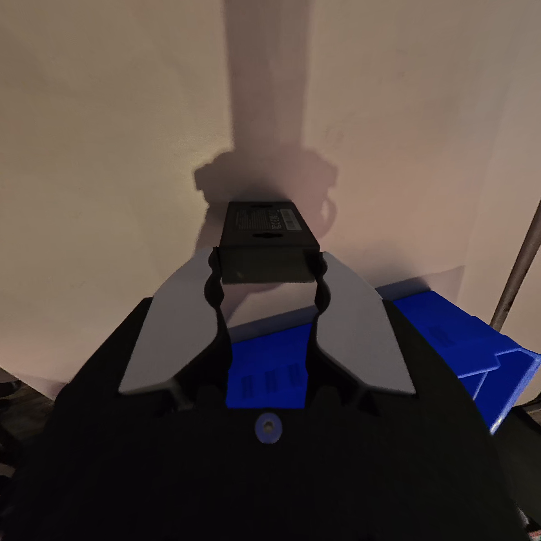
Question: Give me the range from the camera to the point at 172,132. Report lengths in cm.
Answer: Approximately 15.3 cm.

Question: Distance of the point at 166,124 from the lens in cm?
Answer: About 15.0 cm.

Question: Which object, the point at 435,257 or the point at 189,275, has more distance to the camera?
Answer: The point at 435,257 is the farther one.

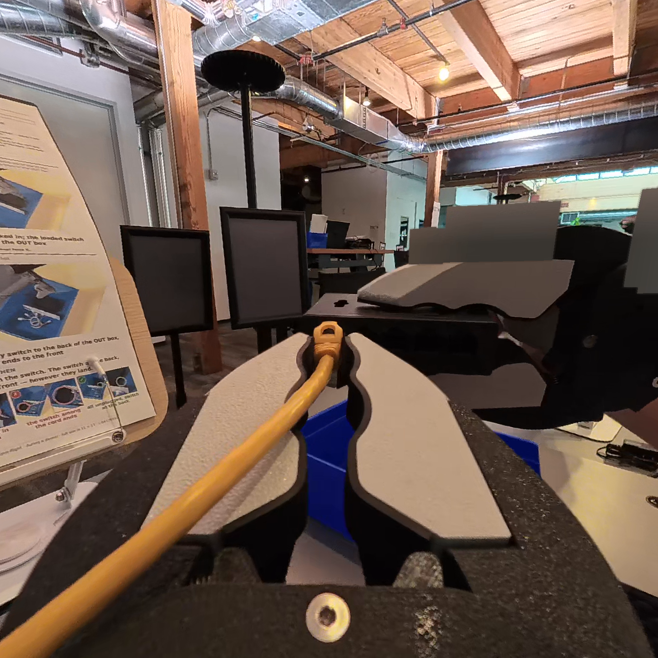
Question: Give me the range from the camera to the point at 447,435. Report lengths in cm.
Answer: Approximately 8.2 cm.

Question: Distance of the point at 109,94 from the lens in cm?
Answer: About 374.3 cm.

Question: Which object, the point at 19,570 or the point at 474,396, has more distance to the camera?
Answer: The point at 19,570 is the farther one.

